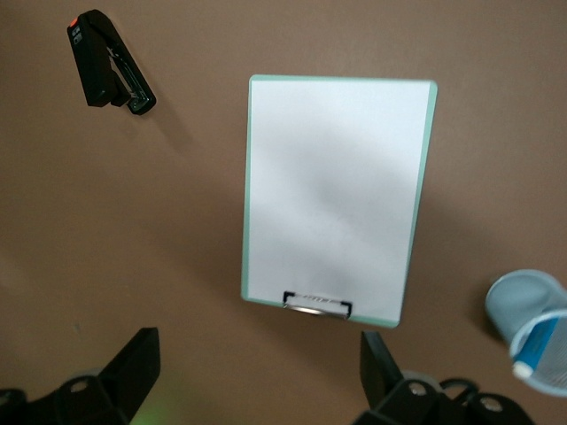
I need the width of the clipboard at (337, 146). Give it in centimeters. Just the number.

22.1

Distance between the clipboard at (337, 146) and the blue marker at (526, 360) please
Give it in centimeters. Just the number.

29.2

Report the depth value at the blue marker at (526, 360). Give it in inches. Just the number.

12.5

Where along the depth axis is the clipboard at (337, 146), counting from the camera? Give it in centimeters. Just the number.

42.0

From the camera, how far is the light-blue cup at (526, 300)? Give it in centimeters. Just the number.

34.6

